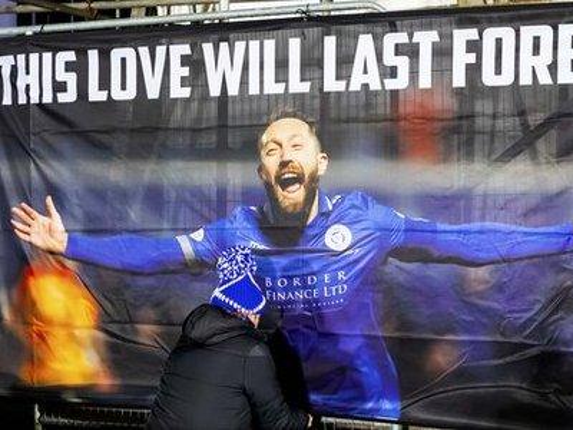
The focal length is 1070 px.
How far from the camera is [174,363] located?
16.4 ft

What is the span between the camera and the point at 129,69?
6387 millimetres

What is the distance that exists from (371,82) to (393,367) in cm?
155

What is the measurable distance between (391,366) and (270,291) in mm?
802

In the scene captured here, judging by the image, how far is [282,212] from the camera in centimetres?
600

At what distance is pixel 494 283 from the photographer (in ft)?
18.1

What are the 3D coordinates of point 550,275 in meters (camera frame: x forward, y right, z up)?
(5.39, 1.34, -0.31)

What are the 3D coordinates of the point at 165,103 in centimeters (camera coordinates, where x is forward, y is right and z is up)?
(629, -70, 65)

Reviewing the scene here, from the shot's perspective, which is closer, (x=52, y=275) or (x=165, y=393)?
(x=165, y=393)

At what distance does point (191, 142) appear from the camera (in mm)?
6238

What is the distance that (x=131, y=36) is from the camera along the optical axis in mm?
6367

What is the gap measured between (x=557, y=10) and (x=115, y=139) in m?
2.70

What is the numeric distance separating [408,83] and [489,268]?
1.07 meters

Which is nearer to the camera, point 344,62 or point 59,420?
point 344,62

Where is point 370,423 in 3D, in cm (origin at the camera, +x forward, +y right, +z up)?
(647, 51, -126)

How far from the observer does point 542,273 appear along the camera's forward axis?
5.40m

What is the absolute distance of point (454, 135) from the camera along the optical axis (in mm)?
5590

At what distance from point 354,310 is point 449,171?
929 mm

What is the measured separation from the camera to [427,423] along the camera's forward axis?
226 inches

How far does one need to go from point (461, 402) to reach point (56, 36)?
129 inches

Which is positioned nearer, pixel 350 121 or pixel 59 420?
pixel 350 121
